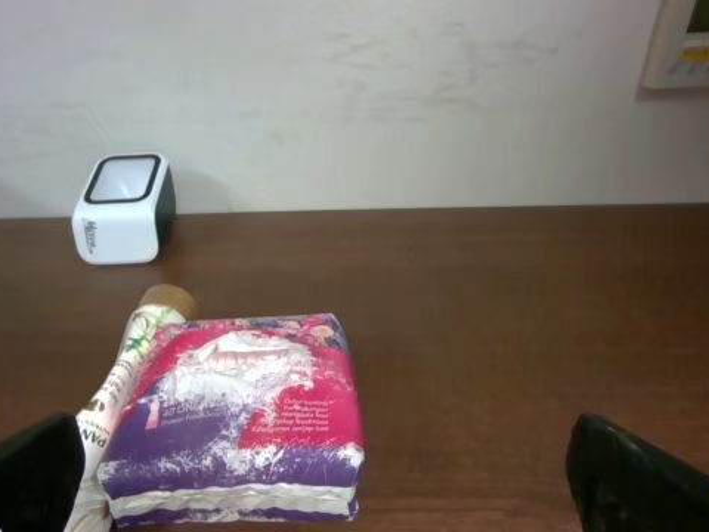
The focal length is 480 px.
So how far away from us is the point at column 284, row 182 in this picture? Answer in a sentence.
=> Its depth is about 61.8 cm.
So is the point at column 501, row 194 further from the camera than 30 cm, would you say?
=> Yes
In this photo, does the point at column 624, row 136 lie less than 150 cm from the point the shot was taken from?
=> Yes
